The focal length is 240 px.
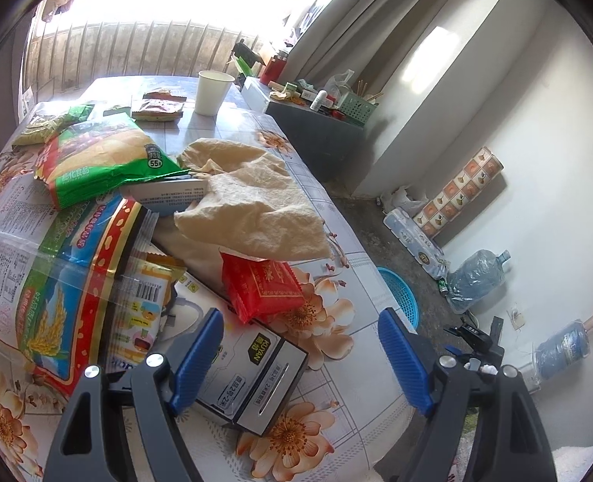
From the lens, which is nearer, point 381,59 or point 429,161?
point 381,59

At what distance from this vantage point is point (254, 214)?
17.3 cm

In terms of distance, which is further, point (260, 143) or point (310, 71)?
point (310, 71)

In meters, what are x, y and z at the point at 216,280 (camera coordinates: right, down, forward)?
(-0.066, 0.032, 0.189)

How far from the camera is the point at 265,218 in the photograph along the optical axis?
0.178 metres

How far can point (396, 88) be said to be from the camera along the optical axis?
1049 mm

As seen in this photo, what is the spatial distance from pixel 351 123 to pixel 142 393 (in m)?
1.246

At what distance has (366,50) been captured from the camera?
3.111ft

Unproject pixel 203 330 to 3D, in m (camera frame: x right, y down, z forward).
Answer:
(-0.039, 0.037, 0.090)

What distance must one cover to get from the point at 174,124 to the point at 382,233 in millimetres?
1219

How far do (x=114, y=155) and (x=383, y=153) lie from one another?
1.298m

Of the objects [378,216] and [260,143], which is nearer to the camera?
[260,143]

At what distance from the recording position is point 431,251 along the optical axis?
1306mm

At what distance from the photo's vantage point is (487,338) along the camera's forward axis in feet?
1.128

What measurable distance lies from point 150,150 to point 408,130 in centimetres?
128.8

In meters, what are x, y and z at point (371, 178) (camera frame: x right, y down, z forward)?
(0.443, -0.375, 1.352)

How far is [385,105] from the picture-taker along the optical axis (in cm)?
112.7

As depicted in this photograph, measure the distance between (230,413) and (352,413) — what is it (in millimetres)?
122

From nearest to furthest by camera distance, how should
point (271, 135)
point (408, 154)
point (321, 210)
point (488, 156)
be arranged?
point (321, 210) → point (271, 135) → point (488, 156) → point (408, 154)

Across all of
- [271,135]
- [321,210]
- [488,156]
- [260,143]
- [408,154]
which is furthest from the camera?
[408,154]

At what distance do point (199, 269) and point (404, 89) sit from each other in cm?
135.1

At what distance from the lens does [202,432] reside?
0.127m

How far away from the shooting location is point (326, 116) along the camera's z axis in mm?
974
